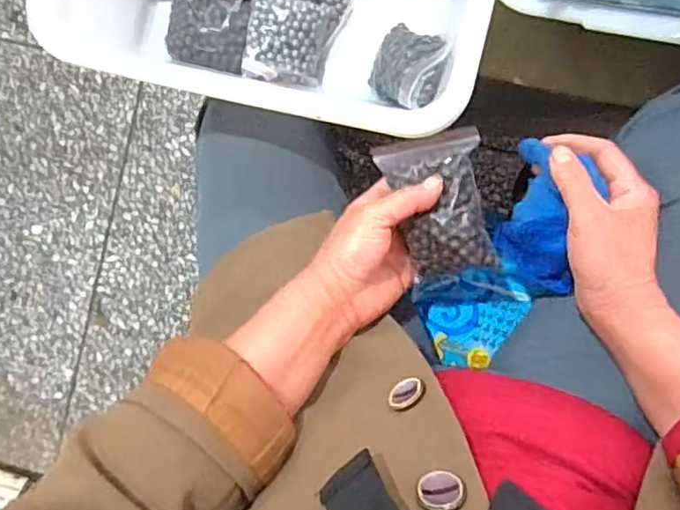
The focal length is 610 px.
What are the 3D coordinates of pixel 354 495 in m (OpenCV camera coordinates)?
(0.008, 0.113, 0.312)

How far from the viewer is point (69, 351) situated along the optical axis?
111.0 cm

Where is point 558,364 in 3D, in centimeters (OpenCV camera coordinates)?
(16.4, 7.9, 47.0)

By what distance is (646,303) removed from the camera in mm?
384

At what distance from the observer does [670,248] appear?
1.412 feet

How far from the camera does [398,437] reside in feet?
1.185

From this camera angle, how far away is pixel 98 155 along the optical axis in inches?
42.25

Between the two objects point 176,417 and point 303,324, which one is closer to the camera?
point 176,417

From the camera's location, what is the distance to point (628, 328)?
0.383 meters

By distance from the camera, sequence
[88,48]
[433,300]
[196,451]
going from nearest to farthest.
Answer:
[196,451], [88,48], [433,300]

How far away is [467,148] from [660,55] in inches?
7.58

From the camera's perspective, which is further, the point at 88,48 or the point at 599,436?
the point at 88,48

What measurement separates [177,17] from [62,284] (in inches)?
27.50

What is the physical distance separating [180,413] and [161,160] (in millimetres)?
768

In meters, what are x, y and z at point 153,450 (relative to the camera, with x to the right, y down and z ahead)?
(-0.103, 0.106, 0.365)

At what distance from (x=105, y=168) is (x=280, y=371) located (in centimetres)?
79.1

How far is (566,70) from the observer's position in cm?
53.1

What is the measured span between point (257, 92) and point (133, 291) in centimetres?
66.2

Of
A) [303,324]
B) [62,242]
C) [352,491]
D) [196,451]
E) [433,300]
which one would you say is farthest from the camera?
[62,242]

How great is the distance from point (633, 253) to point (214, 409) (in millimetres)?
276

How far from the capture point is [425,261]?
46.8cm

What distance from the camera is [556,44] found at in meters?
0.525

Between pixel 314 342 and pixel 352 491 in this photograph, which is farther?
pixel 314 342
